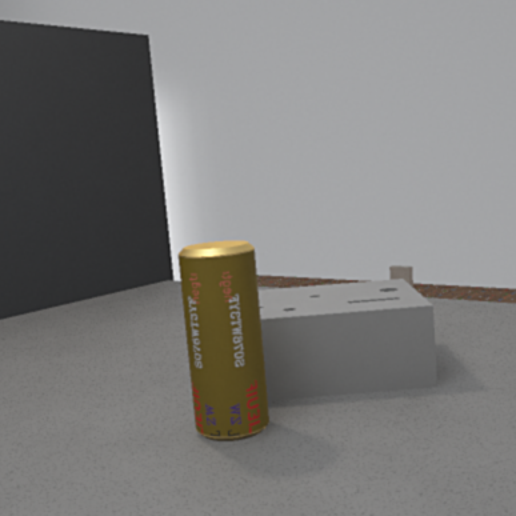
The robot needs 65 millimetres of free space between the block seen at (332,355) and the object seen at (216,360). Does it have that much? No
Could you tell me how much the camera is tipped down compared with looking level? 8°
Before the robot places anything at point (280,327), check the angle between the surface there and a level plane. 90°
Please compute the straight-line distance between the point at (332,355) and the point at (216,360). 121 millimetres
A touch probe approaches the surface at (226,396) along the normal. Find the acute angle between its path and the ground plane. 0°
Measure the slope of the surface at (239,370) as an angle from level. 90°
